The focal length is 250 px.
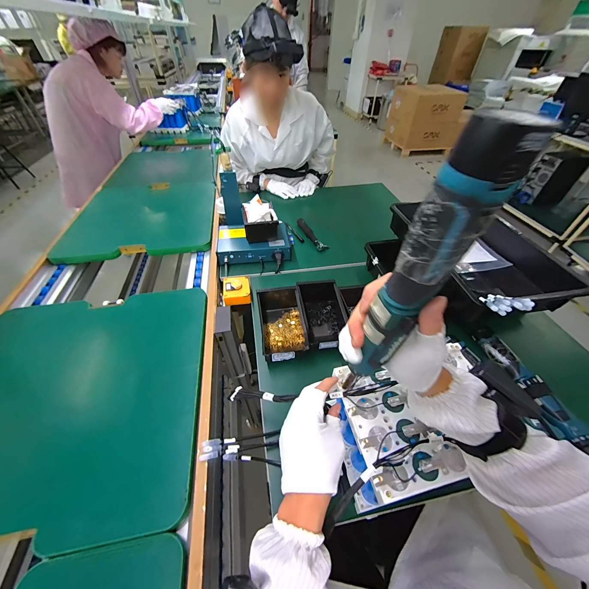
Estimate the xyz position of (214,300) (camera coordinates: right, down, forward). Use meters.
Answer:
(-0.211, 0.016, 0.669)

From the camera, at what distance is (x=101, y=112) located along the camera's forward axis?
1.338m

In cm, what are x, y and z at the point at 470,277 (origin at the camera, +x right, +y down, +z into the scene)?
(46.5, -4.5, 67.1)

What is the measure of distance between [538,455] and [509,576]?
0.342m

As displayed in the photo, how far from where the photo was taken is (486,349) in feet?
1.956

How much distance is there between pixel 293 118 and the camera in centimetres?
101.1

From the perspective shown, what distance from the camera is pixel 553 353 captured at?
1.993 ft

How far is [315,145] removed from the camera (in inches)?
43.64

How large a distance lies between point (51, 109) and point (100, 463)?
5.601 ft

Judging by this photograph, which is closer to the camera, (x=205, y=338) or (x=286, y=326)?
(x=205, y=338)

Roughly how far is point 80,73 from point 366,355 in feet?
6.324

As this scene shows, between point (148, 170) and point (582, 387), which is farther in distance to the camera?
point (148, 170)

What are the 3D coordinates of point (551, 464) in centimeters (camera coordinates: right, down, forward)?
(24.8, 16.3, 24.5)

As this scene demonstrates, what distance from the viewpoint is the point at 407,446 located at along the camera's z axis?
33.9cm

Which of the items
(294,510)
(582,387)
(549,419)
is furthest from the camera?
(582,387)

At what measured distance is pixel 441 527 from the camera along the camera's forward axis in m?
0.477

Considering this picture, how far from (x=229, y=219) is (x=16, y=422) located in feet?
2.381

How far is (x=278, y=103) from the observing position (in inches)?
36.92

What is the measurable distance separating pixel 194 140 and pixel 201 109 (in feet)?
1.814

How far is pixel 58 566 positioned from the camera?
1.200 ft

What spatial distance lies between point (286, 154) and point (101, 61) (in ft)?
3.897

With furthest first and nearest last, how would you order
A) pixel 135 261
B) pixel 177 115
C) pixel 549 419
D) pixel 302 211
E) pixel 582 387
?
pixel 177 115 → pixel 135 261 → pixel 302 211 → pixel 582 387 → pixel 549 419

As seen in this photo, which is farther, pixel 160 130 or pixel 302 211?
pixel 160 130
